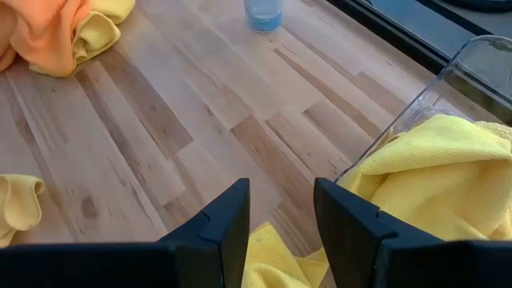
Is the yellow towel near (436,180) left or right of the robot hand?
Right
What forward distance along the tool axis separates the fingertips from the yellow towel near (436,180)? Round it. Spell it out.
Ten centimetres
